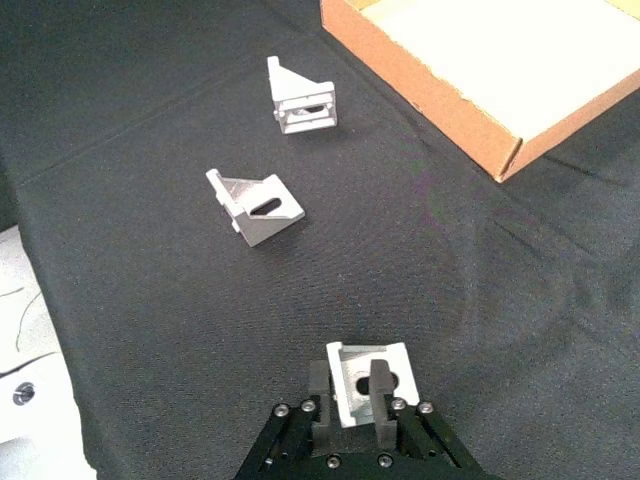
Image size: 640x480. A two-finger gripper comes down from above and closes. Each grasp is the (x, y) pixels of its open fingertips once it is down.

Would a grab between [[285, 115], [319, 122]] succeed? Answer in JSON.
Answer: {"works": false, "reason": "too_narrow"}

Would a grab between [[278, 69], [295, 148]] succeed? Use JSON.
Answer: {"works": true}

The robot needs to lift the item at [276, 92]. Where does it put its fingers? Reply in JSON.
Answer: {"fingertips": [[252, 118], [353, 98]]}

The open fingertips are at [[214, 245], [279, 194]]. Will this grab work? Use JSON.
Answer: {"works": true}

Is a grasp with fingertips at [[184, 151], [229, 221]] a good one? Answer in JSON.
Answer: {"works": false, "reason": "finger_hits_object"}

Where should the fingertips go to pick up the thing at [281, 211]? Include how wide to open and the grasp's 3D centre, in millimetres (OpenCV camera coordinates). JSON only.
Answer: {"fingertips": [[223, 173], [274, 251]], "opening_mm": 66, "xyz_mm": [-43, -18, 239]}

